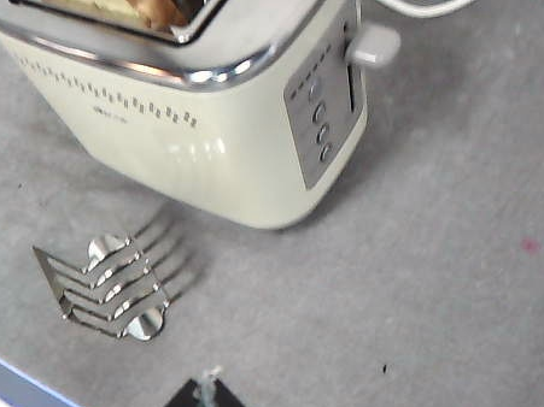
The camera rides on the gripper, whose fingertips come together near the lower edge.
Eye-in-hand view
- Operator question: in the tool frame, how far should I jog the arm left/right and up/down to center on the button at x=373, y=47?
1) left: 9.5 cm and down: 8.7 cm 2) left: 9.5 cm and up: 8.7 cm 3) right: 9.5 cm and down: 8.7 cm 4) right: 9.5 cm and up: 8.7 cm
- 4
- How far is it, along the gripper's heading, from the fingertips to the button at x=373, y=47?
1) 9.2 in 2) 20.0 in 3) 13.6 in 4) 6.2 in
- 1
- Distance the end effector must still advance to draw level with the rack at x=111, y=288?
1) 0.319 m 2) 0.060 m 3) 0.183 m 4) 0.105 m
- 1
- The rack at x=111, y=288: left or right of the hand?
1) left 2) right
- 1
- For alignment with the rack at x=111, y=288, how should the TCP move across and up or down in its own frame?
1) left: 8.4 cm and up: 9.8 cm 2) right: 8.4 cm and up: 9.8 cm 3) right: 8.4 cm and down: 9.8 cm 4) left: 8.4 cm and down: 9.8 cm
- 4
